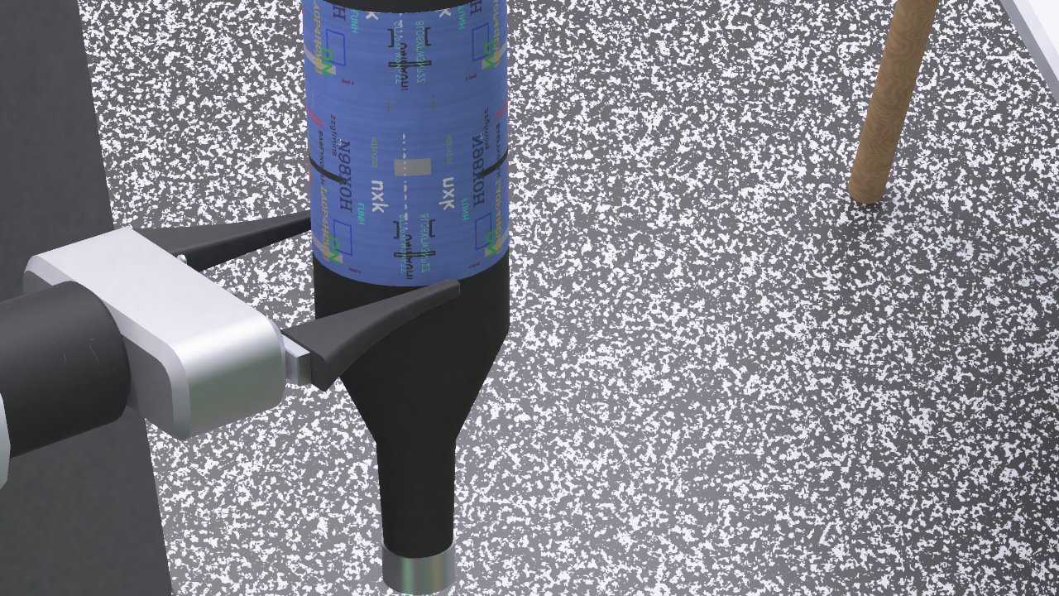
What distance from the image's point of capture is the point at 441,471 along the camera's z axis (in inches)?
49.95

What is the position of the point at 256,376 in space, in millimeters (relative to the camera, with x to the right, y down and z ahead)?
(-97, 28, 1137)

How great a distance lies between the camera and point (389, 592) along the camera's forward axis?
2298 millimetres

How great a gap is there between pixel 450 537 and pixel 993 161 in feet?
4.157

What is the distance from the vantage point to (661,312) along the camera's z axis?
94.81 inches

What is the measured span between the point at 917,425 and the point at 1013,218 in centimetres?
19.5

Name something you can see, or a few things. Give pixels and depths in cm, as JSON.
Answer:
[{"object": "bottle", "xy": [410, 231], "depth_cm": 119.2}]

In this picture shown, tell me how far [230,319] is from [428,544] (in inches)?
7.16

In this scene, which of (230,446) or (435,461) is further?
(230,446)

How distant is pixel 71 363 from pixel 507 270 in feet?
0.624

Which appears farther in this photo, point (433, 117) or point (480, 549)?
point (480, 549)

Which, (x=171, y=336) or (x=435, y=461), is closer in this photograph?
(x=171, y=336)

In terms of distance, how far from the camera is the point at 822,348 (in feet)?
7.873

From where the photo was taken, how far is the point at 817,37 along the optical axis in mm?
2522

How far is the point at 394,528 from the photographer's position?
4.203 ft

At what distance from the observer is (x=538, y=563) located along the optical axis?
7.588 ft

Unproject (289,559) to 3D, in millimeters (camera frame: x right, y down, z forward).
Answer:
(-172, 188, 2306)

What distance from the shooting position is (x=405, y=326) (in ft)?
3.969
